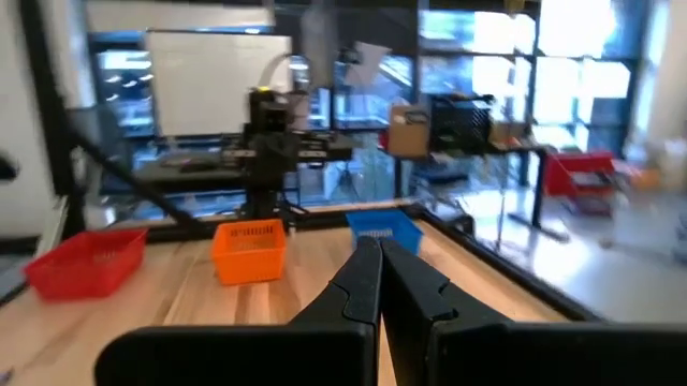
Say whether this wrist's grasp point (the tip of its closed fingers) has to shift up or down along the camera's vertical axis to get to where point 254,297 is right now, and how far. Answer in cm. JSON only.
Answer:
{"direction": "down", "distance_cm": 13.2}

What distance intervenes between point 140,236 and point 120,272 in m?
0.077

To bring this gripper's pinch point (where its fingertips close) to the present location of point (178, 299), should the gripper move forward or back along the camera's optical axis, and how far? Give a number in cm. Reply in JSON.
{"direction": "forward", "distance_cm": 38.4}

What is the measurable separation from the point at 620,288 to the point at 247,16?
3.611 metres

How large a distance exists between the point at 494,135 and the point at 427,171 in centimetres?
99.4

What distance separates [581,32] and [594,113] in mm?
1034

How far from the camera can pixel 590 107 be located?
4.456 m

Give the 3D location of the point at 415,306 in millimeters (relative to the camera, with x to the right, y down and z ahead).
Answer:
(13, 22, 67)

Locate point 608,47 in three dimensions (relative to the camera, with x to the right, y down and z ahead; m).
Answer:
(3.232, -1.831, 4.292)

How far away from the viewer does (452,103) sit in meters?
2.439

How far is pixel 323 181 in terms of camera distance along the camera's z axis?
3.337 meters

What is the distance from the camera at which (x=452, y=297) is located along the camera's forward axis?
0.067 metres

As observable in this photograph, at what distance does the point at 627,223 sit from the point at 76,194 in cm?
433.8

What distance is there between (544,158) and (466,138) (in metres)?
1.005

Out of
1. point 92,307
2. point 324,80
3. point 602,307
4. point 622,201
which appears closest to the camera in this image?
point 92,307

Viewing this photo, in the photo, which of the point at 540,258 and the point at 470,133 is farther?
the point at 540,258

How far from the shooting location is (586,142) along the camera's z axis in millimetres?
4556

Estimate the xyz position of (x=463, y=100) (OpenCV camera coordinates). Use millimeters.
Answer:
(797, -659, 2437)

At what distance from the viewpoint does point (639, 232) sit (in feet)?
10.564

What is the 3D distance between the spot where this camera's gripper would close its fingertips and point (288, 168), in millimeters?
463

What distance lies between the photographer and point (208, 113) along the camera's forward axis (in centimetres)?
270.5

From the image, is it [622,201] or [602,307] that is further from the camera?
[622,201]

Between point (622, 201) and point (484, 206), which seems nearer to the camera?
point (484, 206)

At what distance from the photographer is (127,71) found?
2919 mm

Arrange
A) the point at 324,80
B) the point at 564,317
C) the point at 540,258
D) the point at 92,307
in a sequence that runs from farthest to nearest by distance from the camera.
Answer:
the point at 324,80, the point at 540,258, the point at 92,307, the point at 564,317

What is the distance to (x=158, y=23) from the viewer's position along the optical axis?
2.948 m

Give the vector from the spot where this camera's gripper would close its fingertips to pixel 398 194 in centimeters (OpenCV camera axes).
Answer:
(40.4, -1.0, 285.0)
